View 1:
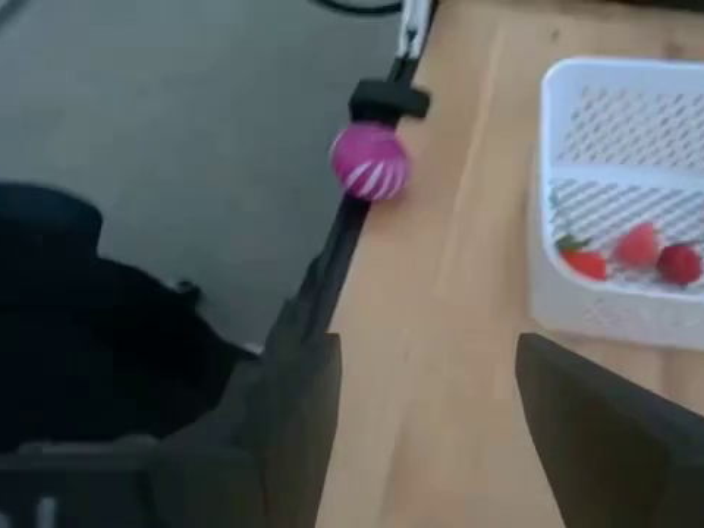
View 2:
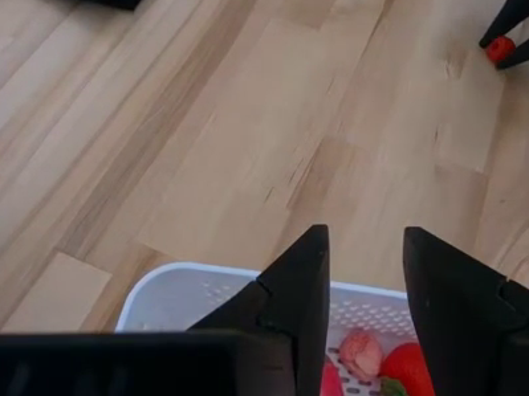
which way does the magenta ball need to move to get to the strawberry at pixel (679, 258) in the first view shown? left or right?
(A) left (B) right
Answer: B
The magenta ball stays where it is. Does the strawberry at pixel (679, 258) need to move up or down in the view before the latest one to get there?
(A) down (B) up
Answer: B
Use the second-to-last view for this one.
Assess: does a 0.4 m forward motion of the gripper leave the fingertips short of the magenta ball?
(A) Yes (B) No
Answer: B
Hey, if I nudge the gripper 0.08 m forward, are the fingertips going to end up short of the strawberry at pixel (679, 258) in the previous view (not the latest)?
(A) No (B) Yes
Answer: B
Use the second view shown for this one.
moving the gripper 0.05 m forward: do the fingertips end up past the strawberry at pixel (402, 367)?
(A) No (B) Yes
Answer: A
